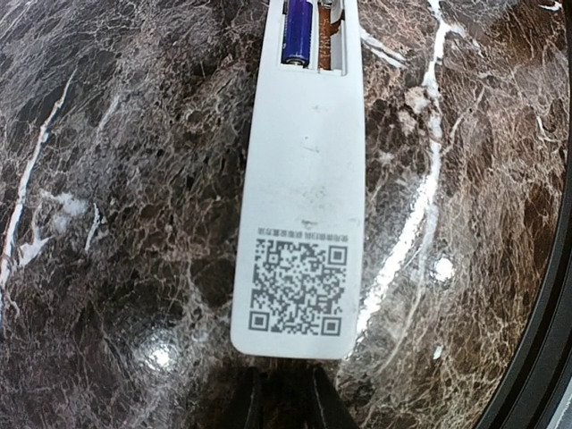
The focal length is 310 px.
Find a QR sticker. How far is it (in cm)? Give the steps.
Pixel: (298, 279)
Edges: (252, 283), (343, 291)
Span in pixels = √((343 − 252)² + (291 − 283)²) = 91 px
True span ≈ 2.5 cm
Distance from the camera = focal length × true span / span in pixels = 310 × 2.5 / 91 = 8.5 cm
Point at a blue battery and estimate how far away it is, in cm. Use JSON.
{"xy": [298, 12], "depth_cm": 9.8}
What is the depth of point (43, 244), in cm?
10.0
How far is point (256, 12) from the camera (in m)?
0.122
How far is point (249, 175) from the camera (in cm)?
8.6
